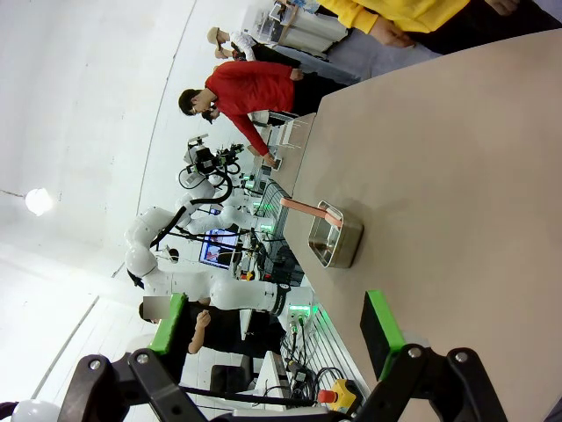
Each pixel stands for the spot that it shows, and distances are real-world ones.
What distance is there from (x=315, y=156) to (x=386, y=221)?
59.5 centimetres

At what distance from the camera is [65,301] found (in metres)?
3.13

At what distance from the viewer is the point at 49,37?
3.21m

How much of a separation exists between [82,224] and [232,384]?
3310mm

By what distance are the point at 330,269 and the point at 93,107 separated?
4.42 meters

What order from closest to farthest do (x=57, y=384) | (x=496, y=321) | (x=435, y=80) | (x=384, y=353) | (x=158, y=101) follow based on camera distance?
(x=384, y=353) < (x=496, y=321) < (x=435, y=80) < (x=57, y=384) < (x=158, y=101)

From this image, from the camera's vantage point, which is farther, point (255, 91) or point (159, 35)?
point (159, 35)

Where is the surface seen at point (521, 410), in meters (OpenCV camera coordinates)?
(0.244, 0.197, 0.212)

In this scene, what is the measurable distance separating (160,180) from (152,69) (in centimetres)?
160.6

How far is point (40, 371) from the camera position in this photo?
2107mm

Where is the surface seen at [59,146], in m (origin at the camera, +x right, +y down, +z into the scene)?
(-3.284, -1.035, 3.802)

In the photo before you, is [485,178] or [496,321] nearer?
[496,321]

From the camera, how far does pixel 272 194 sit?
260.6 centimetres

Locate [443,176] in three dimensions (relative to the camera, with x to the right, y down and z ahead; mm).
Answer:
(250, -63, 449)

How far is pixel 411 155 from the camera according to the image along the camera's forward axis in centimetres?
54.6

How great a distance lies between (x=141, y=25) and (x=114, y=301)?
3.71 m

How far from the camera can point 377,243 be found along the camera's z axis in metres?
0.60

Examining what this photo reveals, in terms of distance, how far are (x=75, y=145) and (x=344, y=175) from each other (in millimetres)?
4484

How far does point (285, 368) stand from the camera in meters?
1.27

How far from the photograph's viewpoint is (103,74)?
365.0 centimetres

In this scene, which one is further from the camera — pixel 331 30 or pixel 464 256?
pixel 331 30

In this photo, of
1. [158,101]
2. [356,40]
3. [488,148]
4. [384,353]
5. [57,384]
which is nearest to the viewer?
[384,353]

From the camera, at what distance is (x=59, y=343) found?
2540mm
